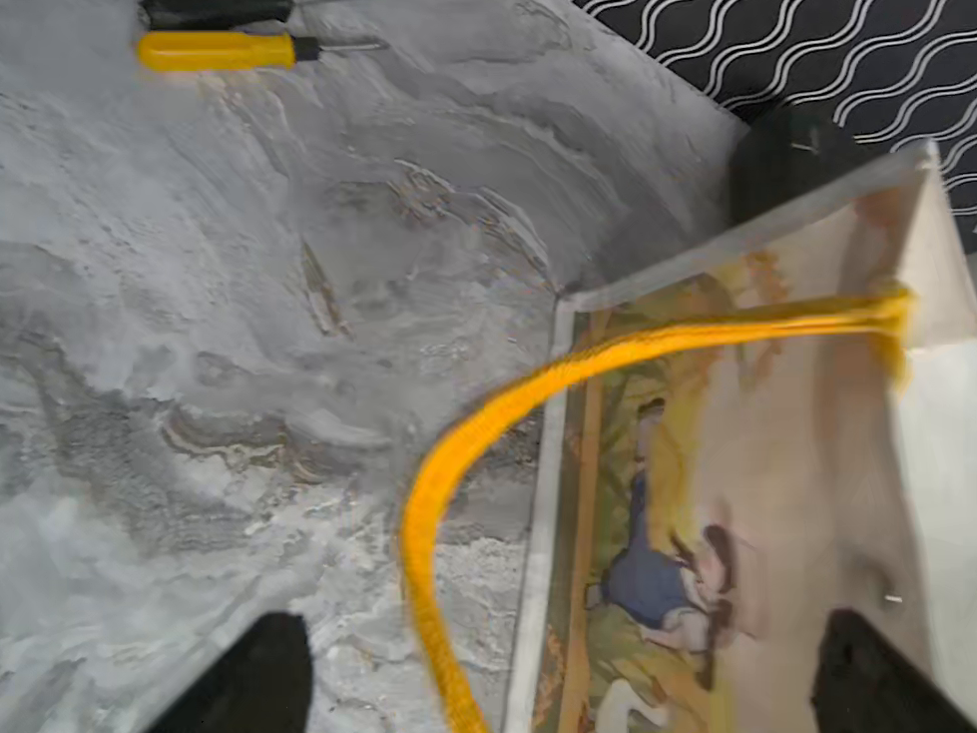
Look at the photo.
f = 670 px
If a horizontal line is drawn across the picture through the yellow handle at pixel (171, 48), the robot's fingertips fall below it.
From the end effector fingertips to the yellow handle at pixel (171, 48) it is 0.349 m.
